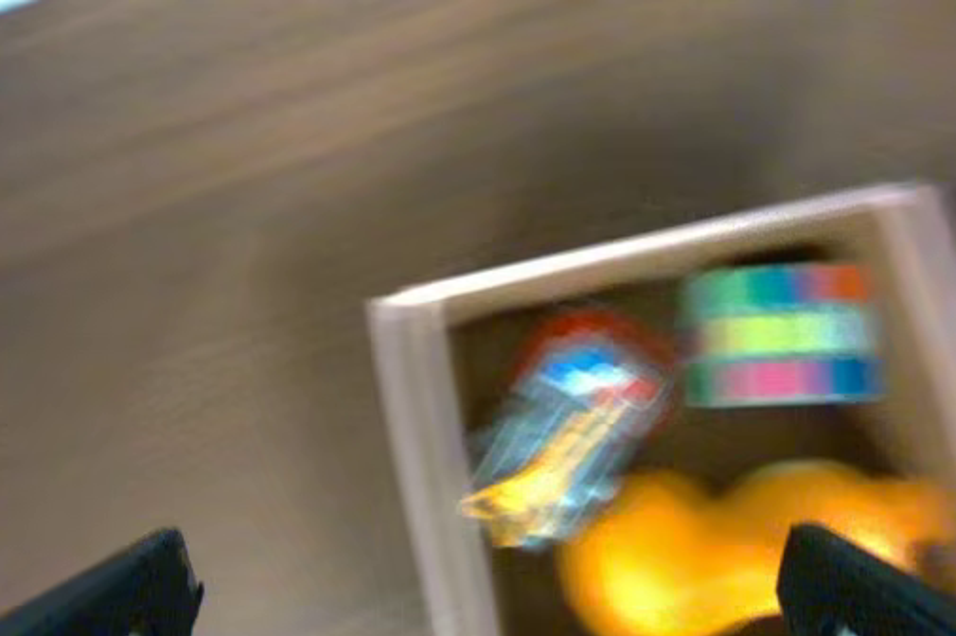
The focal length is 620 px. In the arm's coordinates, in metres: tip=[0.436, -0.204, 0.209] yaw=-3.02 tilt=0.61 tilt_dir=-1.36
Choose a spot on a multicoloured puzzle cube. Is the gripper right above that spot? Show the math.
Multicoloured puzzle cube: pixel (777, 318)
Spot straight below the gripper: (512, 487)
Error right in the image ≈ 0.108 m
Error up in the image ≈ 0.068 m
Image right, in the arm's axes = (cos(yaw), sin(yaw)) = (cos(-3.02), sin(-3.02)) = (-0.993, -0.121)
Image up, in the arm's axes = (-sin(yaw), cos(yaw)) = (0.121, -0.993)
Move = error right × image right + error up × image up = 0.108 × (-0.993, -0.121) + 0.068 × (0.121, -0.993) = (-0.099, -0.081) m
Target = tip + move = (0.436, -0.204) + (-0.099, -0.081) = (0.337, -0.285) m
Length of the move = √((-0.099)² + (-0.081)²) = 0.128 m
Lined up (within 0.02 m)? 0.128 ≥ 0.02, so no
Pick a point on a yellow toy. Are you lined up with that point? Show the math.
Yellow toy: pixel (667, 565)
Spot straight below the gripper: (512, 487)
Error right in the image ≈ 0.059 m
Error up in the image ≈ -0.028 m
Image right, in the arm's axes = (cos(yaw), sin(yaw)) = (cos(-3.02), sin(-3.02)) = (-0.993, -0.121)
Image up, in the arm's axes = (-sin(yaw), cos(yaw)) = (0.121, -0.993)
Move = error right × image right + error up × image up = 0.059 × (-0.993, -0.121) + (-0.028) × (0.121, -0.993) = (-0.062, 0.021) m
Target = tip + move = (0.436, -0.204) + (-0.062, 0.021) = (0.374, -0.183) m
Length of the move = √((-0.062)² + 0.021²) = 0.065 m
Lined up (within 0.02 m)? 0.065 ≥ 0.02, so no
